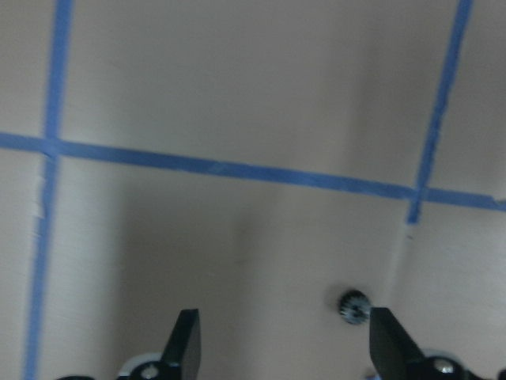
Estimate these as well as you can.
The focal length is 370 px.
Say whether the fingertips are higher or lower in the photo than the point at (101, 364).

Higher

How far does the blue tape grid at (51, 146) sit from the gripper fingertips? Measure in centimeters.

~17.9 cm

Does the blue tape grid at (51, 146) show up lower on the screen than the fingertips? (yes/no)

No

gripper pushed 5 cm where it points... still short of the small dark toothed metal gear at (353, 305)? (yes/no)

Yes

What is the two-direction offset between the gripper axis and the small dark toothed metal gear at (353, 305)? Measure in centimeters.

Right 5.7 cm, down 3.4 cm

